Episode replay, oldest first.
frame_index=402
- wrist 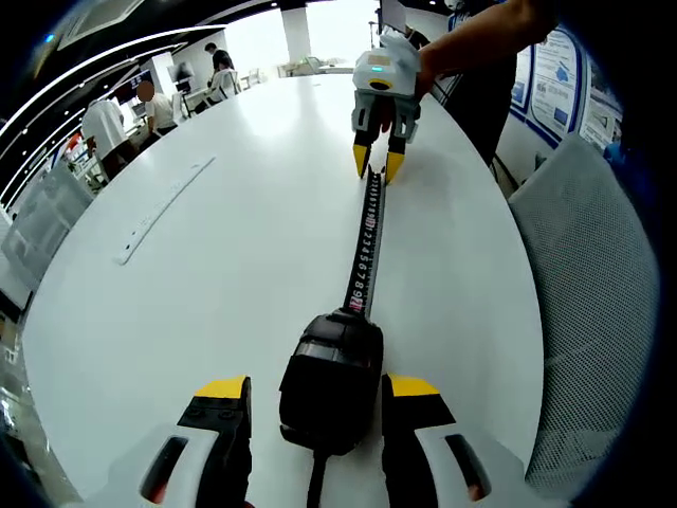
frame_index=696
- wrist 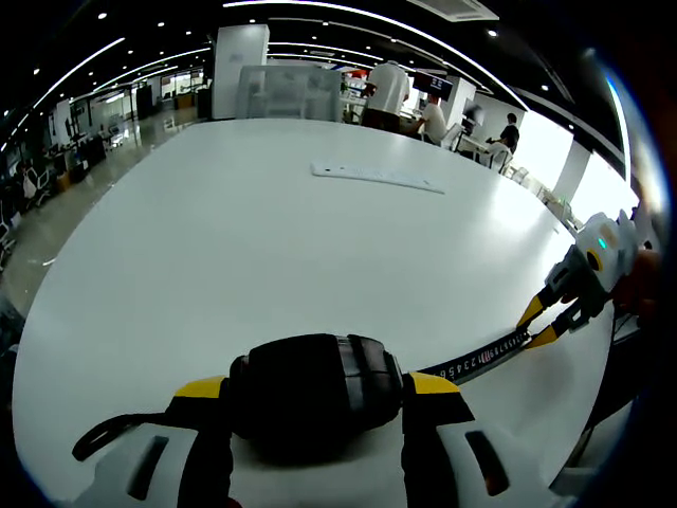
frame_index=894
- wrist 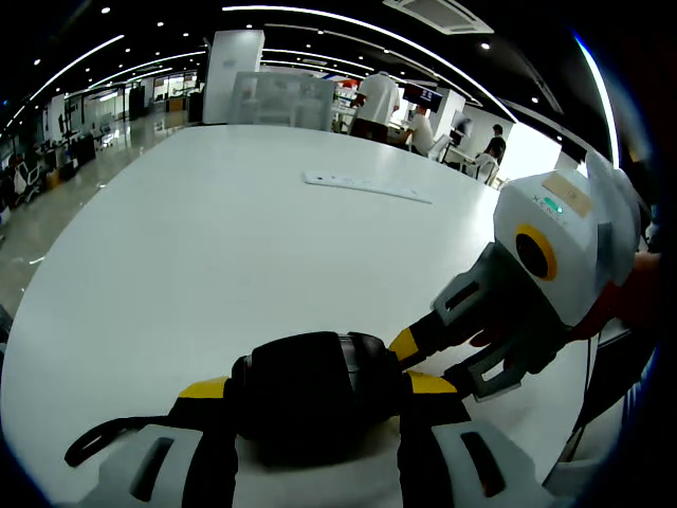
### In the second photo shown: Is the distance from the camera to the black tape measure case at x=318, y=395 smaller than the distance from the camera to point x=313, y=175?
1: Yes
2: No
1: Yes

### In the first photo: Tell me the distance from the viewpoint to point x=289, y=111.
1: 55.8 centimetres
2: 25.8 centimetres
1: 55.8 centimetres

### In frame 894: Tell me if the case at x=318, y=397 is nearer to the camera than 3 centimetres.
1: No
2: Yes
1: No

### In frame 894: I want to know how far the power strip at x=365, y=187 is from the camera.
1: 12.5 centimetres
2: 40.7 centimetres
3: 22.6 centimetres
2: 40.7 centimetres

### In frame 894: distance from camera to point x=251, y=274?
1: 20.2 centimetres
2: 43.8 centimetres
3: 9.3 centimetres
1: 20.2 centimetres

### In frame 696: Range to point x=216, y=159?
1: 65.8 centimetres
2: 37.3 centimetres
2: 37.3 centimetres

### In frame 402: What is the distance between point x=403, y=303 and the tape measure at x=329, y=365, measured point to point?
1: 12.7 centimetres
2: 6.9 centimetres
1: 12.7 centimetres

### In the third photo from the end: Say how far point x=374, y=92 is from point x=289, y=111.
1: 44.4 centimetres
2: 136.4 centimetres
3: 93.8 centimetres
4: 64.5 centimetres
1: 44.4 centimetres

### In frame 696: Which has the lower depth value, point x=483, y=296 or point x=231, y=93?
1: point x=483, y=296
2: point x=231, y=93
1: point x=483, y=296

